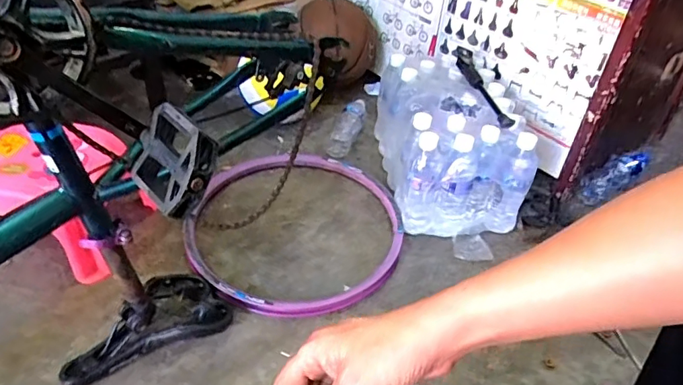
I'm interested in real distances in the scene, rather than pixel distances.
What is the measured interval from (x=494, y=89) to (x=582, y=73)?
0.166 m

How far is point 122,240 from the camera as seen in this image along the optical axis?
657 mm

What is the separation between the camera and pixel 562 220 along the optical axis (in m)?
1.077

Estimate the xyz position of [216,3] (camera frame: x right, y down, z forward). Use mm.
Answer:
(-315, -476, 1301)

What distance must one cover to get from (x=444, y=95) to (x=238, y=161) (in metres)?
0.476

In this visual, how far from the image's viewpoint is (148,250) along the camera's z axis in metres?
0.955

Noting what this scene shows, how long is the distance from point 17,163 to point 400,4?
0.930 meters

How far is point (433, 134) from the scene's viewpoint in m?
0.904

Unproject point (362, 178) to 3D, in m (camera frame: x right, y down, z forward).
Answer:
(0.044, -0.030, 1.118)

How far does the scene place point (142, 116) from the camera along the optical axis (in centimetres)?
135.0

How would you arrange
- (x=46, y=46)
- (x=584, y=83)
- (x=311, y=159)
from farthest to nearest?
(x=311, y=159)
(x=584, y=83)
(x=46, y=46)

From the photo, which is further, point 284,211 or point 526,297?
point 284,211

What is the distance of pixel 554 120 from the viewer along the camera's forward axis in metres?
1.097

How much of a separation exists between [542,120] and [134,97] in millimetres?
1005

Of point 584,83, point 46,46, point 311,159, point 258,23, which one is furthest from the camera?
point 311,159

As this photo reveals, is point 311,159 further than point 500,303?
Yes

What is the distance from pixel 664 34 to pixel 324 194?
73.4 cm

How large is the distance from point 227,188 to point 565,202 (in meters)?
0.713

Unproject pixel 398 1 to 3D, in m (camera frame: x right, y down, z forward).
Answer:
(0.146, -0.486, 1.310)

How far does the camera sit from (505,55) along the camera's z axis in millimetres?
1124

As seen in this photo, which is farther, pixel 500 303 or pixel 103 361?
pixel 103 361

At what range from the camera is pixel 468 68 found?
1077mm

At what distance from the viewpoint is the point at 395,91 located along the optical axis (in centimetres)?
112.9
